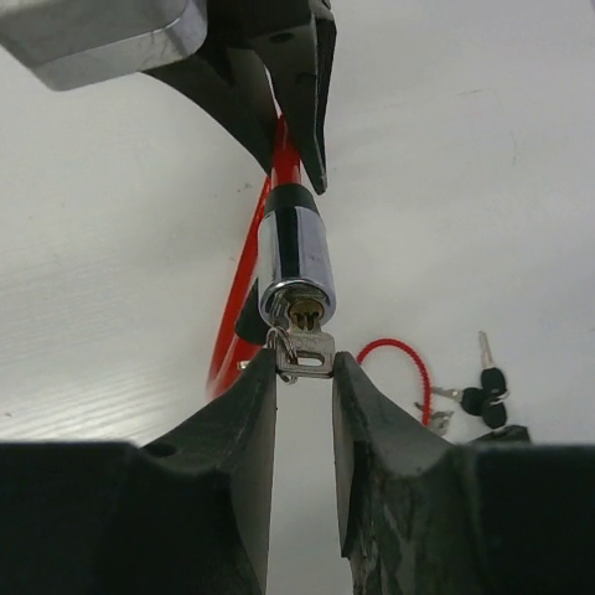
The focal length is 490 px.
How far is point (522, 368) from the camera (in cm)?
41.2
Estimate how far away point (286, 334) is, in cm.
14.6
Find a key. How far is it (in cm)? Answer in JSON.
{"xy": [492, 378], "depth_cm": 39.7}
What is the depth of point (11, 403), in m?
0.309
